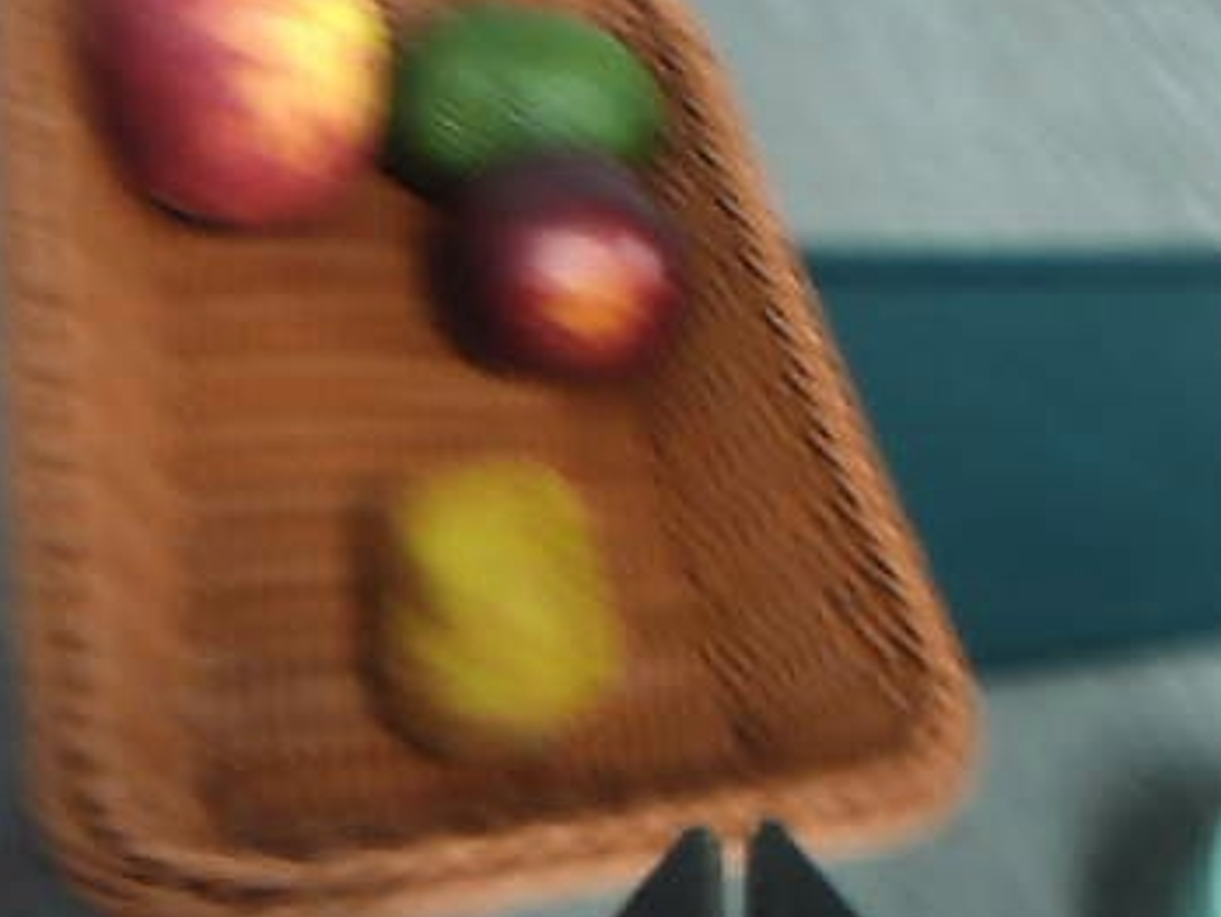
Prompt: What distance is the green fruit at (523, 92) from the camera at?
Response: 17.2 inches

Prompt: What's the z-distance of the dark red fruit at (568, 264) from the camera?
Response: 15.9 inches

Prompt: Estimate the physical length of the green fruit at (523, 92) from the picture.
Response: 2.9 inches

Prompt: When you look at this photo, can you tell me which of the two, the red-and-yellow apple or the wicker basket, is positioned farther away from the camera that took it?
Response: The red-and-yellow apple

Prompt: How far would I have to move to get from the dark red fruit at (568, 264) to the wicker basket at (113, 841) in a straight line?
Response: 7.3 inches

